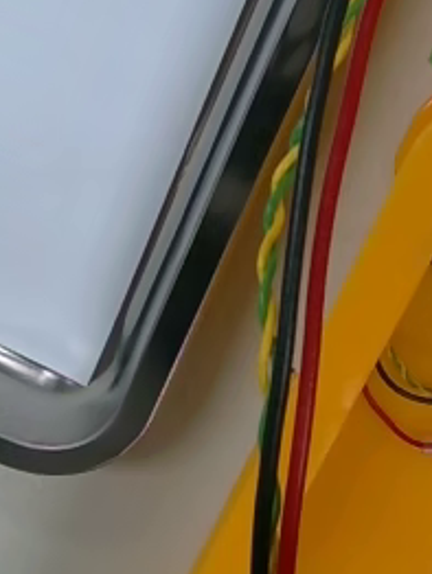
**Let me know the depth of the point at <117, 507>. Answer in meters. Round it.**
0.32 meters

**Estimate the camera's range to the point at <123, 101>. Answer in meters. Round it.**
0.26 meters

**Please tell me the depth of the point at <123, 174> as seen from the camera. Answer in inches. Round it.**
11 inches

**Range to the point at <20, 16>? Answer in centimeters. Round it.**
26 centimeters

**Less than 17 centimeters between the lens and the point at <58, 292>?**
no

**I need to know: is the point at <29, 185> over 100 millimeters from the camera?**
yes

